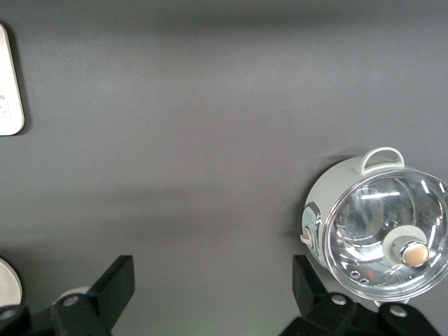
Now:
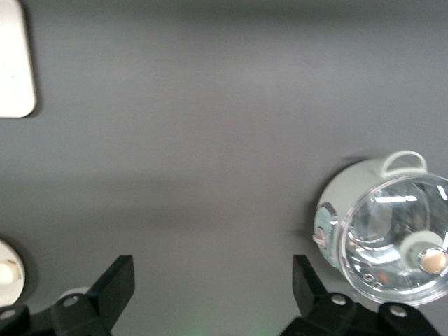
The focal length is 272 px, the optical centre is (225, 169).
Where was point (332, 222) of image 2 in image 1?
[317, 221]
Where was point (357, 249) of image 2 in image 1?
[345, 247]
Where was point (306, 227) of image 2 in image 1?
[296, 228]
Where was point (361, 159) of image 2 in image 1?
[345, 158]
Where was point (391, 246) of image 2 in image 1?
[379, 242]
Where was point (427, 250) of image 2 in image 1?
[409, 244]
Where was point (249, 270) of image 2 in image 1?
[242, 273]
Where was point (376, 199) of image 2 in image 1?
[363, 196]
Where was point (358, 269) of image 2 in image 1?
[345, 267]
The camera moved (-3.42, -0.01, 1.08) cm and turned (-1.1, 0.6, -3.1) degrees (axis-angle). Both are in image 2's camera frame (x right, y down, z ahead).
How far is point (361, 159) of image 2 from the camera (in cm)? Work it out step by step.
Same point in image 1: (345, 158)
Lens distortion: small
Corrected for the turn = (345, 158) rotated by (1.1, -0.6, 3.1) degrees = (342, 159)
Disparity in x = 342 - 361 = -19 px
Pixels from centre = 342 - 225 = 117 px
Depth = (focal length * move right - pixels from centre * move ahead) / disparity = (272 * (-3.42) - 117 * 1.08) / (-19) = (-930.24 - 126.36) / (-19) = -1056.6 / (-19) = 55.6 cm
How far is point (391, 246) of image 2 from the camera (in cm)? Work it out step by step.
Same point in image 1: (379, 242)
Lens distortion: small
Corrected for the turn = (379, 242) rotated by (1.1, -0.6, 3.1) degrees = (370, 244)
Disparity in x = 370 - 391 = -21 px
Pixels from centre = 370 - 225 = 145 px
Depth = (focal length * move right - pixels from centre * move ahead) / disparity = (272 * (-3.42) - 145 * 1.08) / (-21) = (-930.24 - 156.6) / (-21) = -1086.84 / (-21) = 51.8 cm
